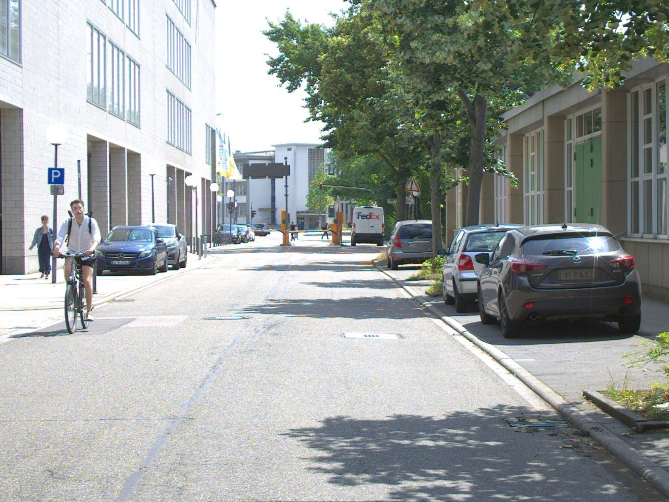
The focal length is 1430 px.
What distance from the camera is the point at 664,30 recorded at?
1303 cm

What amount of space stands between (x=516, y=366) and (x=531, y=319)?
3179 millimetres

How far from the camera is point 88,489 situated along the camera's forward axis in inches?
324

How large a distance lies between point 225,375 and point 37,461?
198 inches

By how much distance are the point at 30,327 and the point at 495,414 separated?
457 inches

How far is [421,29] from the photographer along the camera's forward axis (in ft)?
91.6

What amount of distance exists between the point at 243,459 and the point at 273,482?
2.41ft

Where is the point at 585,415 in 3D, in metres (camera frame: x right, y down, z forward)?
(2.00, 1.30, 11.43)

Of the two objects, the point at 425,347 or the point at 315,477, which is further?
the point at 425,347

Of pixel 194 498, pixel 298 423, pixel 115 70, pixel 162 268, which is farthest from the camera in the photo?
pixel 115 70

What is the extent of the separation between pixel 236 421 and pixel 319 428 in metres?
0.79

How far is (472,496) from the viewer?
8175 mm

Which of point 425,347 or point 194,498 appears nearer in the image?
point 194,498

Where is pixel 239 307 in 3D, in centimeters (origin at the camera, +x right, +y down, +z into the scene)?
(-173, 102, 2600)

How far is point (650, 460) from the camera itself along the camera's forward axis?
9.28 metres

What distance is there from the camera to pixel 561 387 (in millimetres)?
13389

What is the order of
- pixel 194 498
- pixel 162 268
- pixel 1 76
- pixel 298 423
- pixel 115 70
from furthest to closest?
pixel 115 70 > pixel 162 268 > pixel 1 76 > pixel 298 423 > pixel 194 498

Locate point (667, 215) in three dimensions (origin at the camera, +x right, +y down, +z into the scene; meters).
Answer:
(6.46, -0.68, 27.74)

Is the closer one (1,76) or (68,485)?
(68,485)

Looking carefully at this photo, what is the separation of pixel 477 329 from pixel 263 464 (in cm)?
1173

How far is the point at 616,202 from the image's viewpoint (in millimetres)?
30400

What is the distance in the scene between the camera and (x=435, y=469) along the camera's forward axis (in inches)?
357

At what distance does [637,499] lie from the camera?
8.21 m
